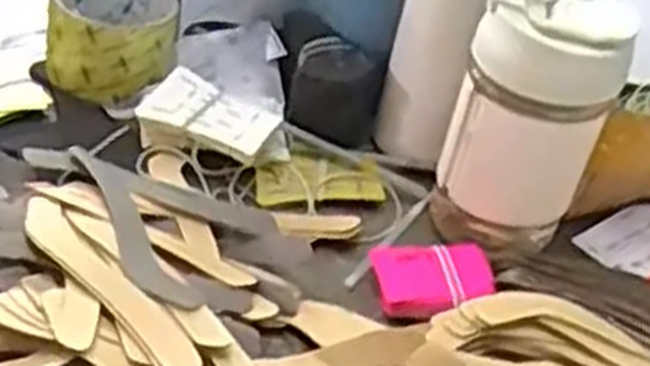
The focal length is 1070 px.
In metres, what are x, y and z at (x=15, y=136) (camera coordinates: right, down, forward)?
(-0.195, -0.030, 0.658)

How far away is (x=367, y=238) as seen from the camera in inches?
25.34

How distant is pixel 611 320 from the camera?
1.958ft

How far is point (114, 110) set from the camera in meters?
0.694

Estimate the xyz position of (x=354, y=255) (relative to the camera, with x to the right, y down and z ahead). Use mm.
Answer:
(17, 43, 632)

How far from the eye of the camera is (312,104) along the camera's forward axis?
0.687 metres

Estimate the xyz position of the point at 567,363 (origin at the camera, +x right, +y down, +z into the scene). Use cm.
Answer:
(12.6, 9.5, 57.2)

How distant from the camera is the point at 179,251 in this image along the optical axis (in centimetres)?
59.2

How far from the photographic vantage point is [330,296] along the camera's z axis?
603 mm

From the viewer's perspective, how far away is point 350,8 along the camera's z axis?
2.313 ft

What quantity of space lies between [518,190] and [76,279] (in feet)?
0.831

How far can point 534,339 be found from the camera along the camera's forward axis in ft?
1.898

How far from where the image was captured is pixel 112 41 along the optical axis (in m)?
0.674
